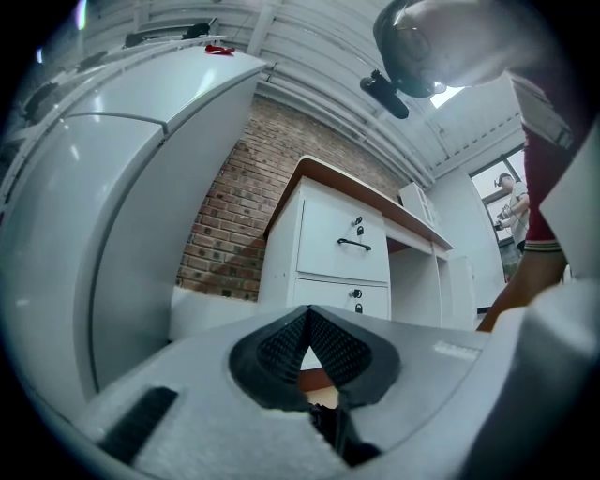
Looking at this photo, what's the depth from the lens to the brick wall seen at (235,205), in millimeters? 802 millimeters from the camera.
